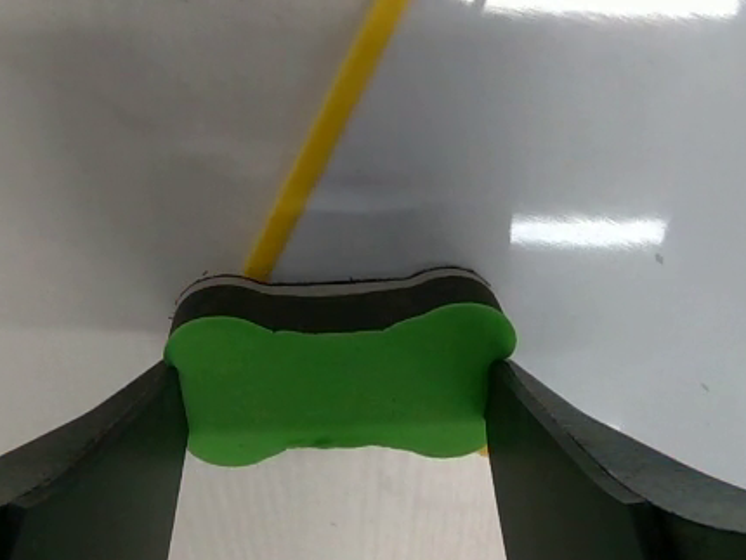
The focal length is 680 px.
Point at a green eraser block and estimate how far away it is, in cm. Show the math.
Pixel: (373, 363)
Edges: (180, 373), (495, 361)
Size in pixels = sqrt((495 - 180)^2 + (373 - 361)^2) = 315 px
Real size: about 6.5 cm
Depth = focal length * real size / size in pixels = 680 * 6.5 / 315 = 14.0 cm
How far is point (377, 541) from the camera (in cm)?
19.1
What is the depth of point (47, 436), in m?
0.100
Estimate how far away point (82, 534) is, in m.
0.086
